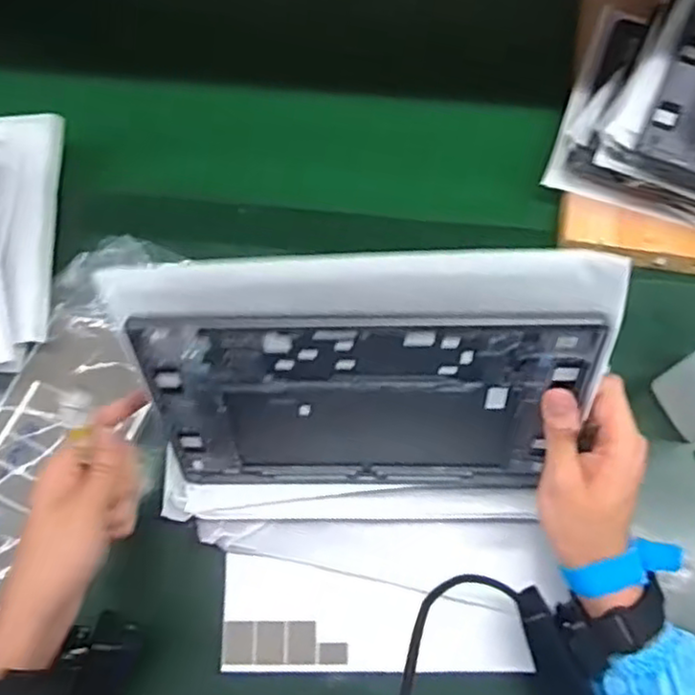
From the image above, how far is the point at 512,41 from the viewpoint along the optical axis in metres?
0.719

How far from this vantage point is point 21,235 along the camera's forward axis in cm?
55.7

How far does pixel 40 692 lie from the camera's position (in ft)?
1.344

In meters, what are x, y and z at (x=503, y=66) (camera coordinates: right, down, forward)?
(0.163, -0.294, 0.730)

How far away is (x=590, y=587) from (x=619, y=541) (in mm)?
34

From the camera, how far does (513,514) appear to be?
48.7 cm

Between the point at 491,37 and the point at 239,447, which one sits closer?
the point at 239,447

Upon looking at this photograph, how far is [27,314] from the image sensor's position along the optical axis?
0.533 metres

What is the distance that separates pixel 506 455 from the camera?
0.465 metres

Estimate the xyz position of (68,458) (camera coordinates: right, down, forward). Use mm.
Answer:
(-172, 68, 429)

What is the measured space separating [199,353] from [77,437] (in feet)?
0.347

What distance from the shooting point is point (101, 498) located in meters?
0.433

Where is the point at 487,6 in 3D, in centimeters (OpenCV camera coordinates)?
(14.2, -34.5, 70.4)

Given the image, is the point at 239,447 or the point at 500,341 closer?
the point at 500,341

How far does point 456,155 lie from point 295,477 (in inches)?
17.11

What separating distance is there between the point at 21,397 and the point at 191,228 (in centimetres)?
22.6

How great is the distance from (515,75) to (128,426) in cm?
52.8

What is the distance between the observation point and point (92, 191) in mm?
595

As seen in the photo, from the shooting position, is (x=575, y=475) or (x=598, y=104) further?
(x=598, y=104)

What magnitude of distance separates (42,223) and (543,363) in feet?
1.354

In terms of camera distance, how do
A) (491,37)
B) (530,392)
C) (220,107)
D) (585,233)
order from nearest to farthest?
(530,392) < (585,233) < (220,107) < (491,37)

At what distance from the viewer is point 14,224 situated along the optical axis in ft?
1.828

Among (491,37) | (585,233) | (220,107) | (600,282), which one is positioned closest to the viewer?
(600,282)
